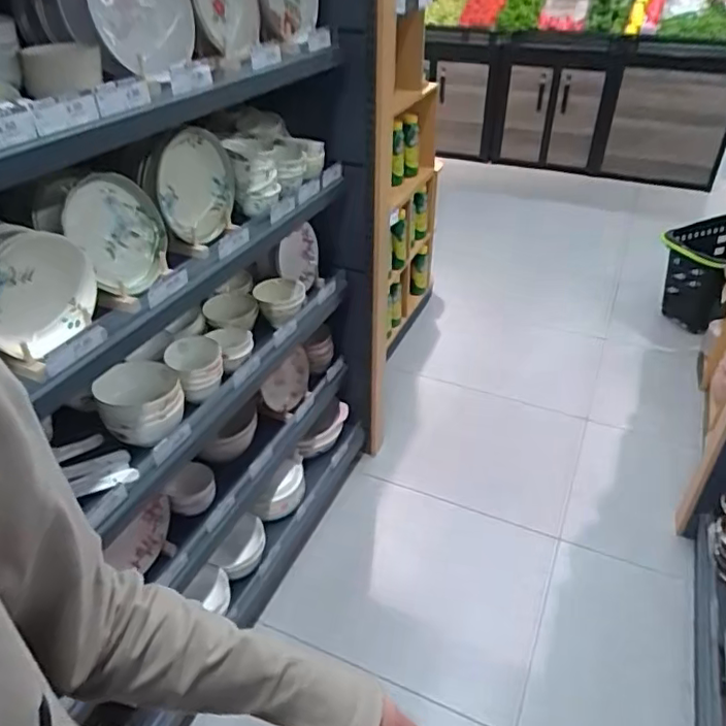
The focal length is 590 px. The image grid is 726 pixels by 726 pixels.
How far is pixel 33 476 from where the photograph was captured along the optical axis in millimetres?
295

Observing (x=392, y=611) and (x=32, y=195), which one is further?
(x=392, y=611)

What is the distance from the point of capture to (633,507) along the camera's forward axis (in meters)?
1.943

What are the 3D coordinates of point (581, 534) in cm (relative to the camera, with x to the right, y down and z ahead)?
(69.3, 54.6, 187.9)

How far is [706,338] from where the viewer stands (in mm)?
2447

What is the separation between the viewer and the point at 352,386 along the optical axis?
2018 mm

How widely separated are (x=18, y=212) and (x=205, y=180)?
372 mm

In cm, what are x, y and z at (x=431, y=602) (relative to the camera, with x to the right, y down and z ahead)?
(21.5, 75.3, 185.8)

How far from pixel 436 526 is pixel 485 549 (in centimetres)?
17.1

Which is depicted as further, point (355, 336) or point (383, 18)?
point (355, 336)

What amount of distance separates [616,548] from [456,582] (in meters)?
0.504

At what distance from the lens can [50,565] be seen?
0.335 metres

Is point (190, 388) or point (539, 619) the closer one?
point (190, 388)

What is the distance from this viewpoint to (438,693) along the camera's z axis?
1492 millimetres

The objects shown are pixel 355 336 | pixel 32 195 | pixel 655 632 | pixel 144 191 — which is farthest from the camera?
pixel 355 336

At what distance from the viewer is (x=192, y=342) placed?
1235mm

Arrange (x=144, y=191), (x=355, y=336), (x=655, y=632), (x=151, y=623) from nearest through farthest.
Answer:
(x=151, y=623), (x=144, y=191), (x=655, y=632), (x=355, y=336)

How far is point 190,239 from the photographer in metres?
1.135

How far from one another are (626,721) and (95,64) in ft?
5.600

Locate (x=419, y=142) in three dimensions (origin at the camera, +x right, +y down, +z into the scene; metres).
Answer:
(0.229, -0.896, 2.407)

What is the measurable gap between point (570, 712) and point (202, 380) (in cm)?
117.5

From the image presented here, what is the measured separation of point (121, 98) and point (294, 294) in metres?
0.685

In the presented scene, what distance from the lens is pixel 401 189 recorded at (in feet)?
8.102
